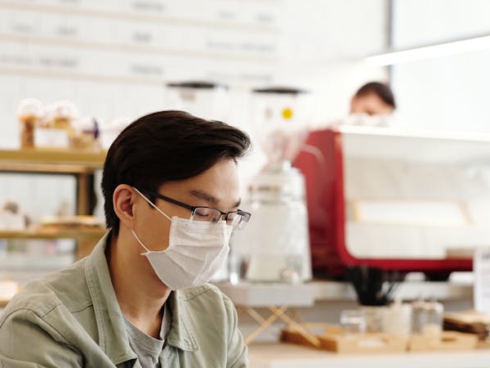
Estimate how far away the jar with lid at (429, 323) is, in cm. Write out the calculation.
Edges: (427, 301), (427, 340)
True size ≈ 13.4 cm
Size in pixels = 340 - 301 = 39 px
Focal length ≈ 1040 px
Distance = focal length × true size / size in pixels = 1040 × 13.4 / 39 = 357.3 cm
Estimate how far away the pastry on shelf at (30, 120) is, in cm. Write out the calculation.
Edges: (29, 98), (29, 148)
True size ≈ 16.4 cm
Size in pixels = 148 - 98 = 50 px
Distance = focal length × true size / size in pixels = 1040 × 16.4 / 50 = 341.1 cm
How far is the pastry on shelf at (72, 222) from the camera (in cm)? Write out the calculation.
Edges: (40, 222), (103, 222)
True size ≈ 20.4 cm
Size in pixels = 103 - 40 = 63 px
Distance = focal length × true size / size in pixels = 1040 × 20.4 / 63 = 336.8 cm
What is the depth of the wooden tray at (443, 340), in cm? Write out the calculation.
Edges: (408, 342), (478, 340)
True size ≈ 24.5 cm
Size in pixels = √((478 - 408)² + (342 - 340)²) = 70 px
Distance = focal length × true size / size in pixels = 1040 × 24.5 / 70 = 364.0 cm
